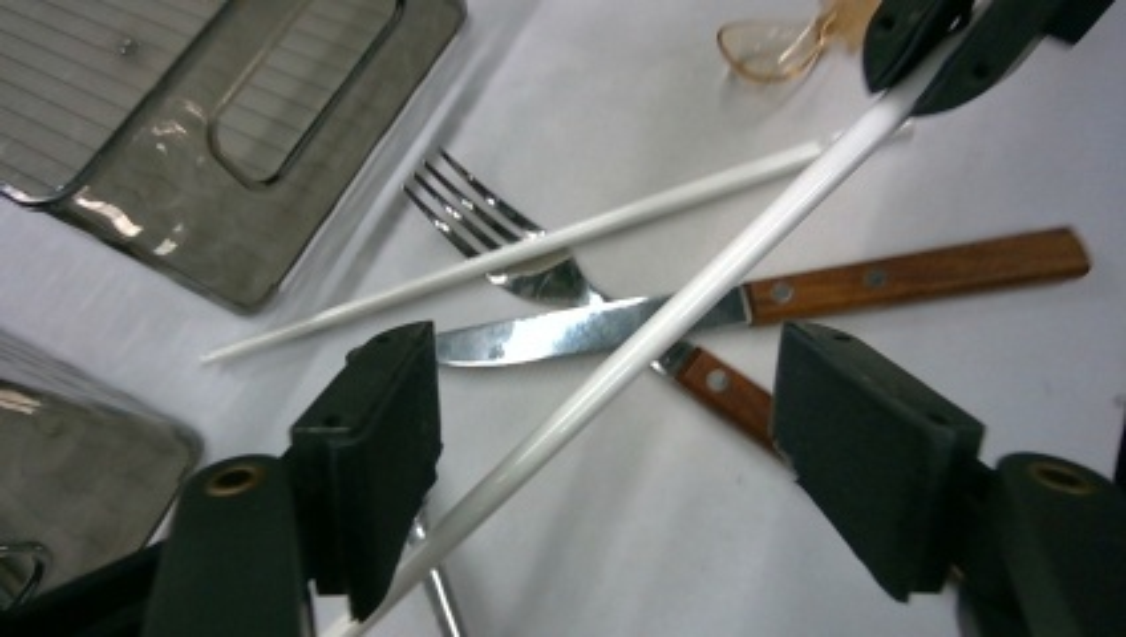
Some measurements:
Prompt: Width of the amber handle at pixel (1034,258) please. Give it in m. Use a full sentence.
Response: Side to side, the width of the amber handle at pixel (1034,258) is about 0.013 meters.

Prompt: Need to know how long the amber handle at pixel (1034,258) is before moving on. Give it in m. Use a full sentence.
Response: The longest measurement of the amber handle at pixel (1034,258) is around 0.097 meters.

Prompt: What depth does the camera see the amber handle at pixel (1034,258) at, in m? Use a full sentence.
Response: The camera sees the amber handle at pixel (1034,258) at a depth of 0.166 meters.

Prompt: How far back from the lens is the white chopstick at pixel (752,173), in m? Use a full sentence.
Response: The z-distance from the camera to the white chopstick at pixel (752,173) is 0.192 meters.

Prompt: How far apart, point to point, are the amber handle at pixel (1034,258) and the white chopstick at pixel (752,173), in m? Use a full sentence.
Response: Taking depth into account, the amber handle at pixel (1034,258) and the white chopstick at pixel (752,173) are 0.084 meters apart.

